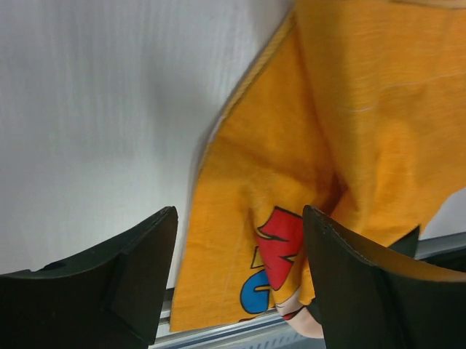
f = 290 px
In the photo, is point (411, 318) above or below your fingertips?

Point (411, 318) appears below the fingertips in the photo.

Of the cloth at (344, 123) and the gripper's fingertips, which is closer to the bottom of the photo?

The gripper's fingertips are nearer the bottom of the photo than the cloth at (344, 123).

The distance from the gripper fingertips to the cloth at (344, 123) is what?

Measured from the fingertips, the cloth at (344, 123) is 0.075 m away.

